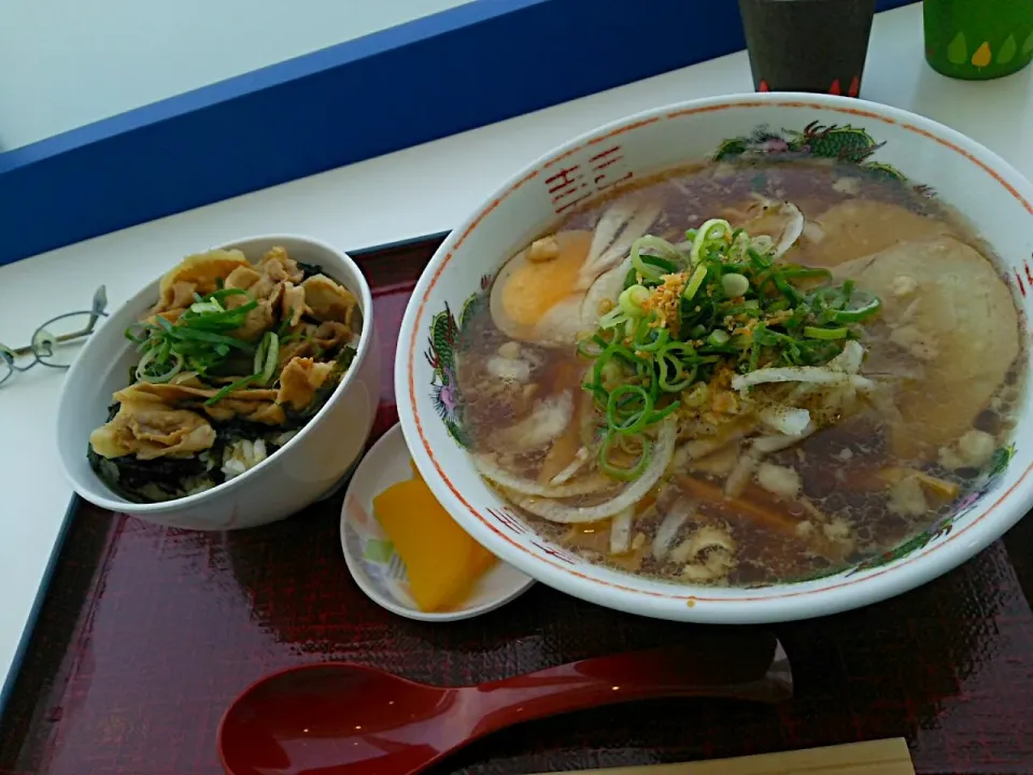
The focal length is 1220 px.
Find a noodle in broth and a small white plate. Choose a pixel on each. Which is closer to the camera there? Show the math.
Noodle in broth: pixel (745, 375), depth ≈ 39.1 cm
Small white plate: pixel (382, 552), depth ≈ 44.8 cm
Comparison: 39.1 < 44.8
Closer: noodle in broth
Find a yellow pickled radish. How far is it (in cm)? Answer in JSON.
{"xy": [430, 545], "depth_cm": 43.0}
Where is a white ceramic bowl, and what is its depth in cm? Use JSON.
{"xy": [267, 477], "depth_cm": 42.8}
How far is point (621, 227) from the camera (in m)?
0.47
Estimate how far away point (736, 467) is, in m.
0.40
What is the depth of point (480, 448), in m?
0.42
